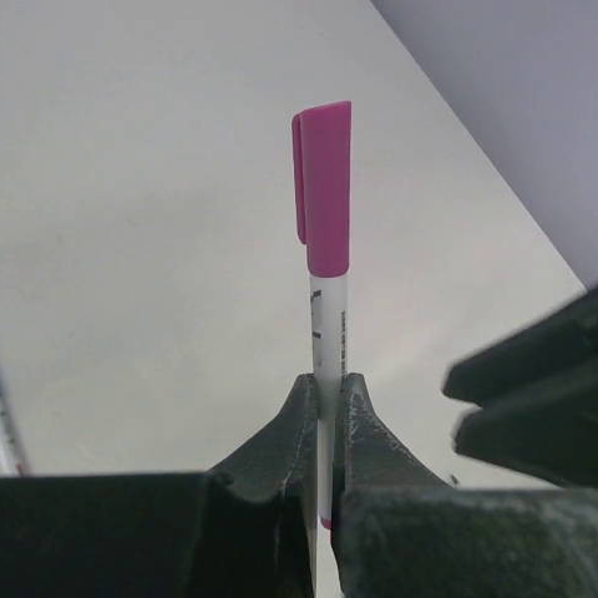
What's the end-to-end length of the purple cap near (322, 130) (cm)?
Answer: 3.9
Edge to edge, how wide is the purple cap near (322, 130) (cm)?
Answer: 1.3
